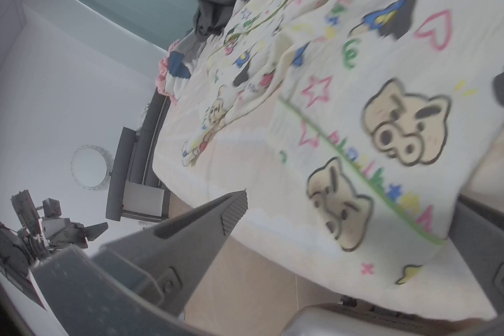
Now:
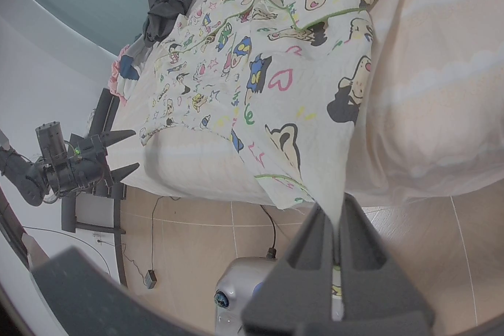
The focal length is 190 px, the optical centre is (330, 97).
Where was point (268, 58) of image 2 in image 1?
moved
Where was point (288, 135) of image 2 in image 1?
moved
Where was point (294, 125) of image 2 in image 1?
moved
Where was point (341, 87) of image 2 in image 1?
moved
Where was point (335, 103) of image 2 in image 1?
moved
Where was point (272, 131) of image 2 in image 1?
moved
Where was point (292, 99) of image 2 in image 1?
moved
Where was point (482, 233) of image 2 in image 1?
out of view
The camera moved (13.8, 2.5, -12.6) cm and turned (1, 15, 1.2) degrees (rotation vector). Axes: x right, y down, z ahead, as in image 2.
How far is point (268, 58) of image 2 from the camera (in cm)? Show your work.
Match in image 1: it moved, so can't triangulate
Depth ≈ 14.8 cm
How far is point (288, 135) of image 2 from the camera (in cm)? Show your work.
Match in image 1: it moved, so can't triangulate
Depth ≈ 10.5 cm
